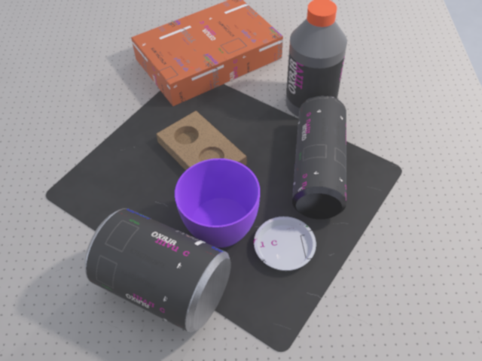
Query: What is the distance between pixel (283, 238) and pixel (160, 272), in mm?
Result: Approx. 146 mm
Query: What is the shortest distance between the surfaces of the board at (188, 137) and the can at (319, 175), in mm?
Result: Approx. 54 mm
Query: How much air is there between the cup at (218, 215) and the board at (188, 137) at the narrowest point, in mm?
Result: Approx. 11 mm
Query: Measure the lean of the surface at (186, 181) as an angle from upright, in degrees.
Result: Approx. 3 degrees
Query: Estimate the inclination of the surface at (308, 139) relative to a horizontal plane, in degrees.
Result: Approx. 35 degrees
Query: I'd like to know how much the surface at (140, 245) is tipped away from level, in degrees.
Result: Approx. 5 degrees
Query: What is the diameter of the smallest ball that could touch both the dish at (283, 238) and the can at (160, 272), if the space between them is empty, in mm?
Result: Approx. 37 mm
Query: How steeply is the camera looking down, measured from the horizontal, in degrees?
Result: Approx. 53 degrees
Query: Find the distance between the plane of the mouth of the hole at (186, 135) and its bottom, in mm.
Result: Approx. 11 mm
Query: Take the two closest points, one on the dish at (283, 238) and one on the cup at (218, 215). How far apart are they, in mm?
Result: Approx. 8 mm
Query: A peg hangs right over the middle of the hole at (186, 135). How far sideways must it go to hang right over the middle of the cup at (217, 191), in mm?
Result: Approx. 118 mm
